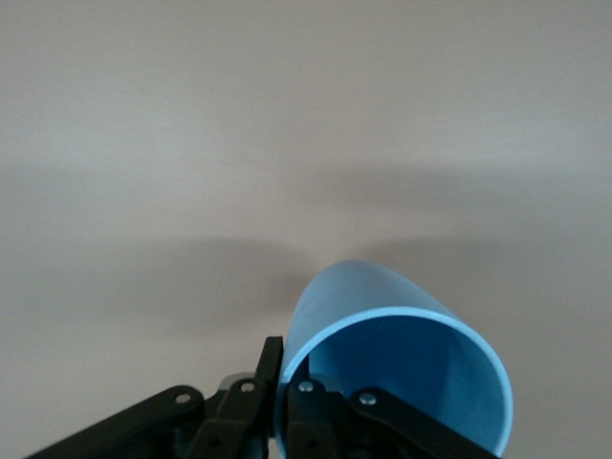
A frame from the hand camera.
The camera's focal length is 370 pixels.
Input: Point (181, 90) — depth? Roughly is fine. Tell me briefly.
Output: Looks like 261 mm.
Input: At what distance from the camera does point (67, 358) appear? Roughly is fine. Tell me briefly.
Output: About 292 mm.
Input: How far is point (590, 394) from where the picture was taken? Roughly is fine. Tell me briefly.
Output: It's roughly 318 mm from the lens.
Input: please estimate depth for the blue cup at (401, 364)
Roughly is fine. Tell me briefly.
Output: 188 mm from the camera.
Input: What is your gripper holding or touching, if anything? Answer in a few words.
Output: A blue cup, by its rim
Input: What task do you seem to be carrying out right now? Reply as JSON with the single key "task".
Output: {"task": "gripping and moving a blue cup"}
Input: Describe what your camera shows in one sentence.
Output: A black gripper with metal screws grips the side of a light blue cup, its open end partly facing the camera, against a plain greyish surface with soft shadows.
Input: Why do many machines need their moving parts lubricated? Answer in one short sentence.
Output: Lubrication reduces friction and wear between the moving parts.
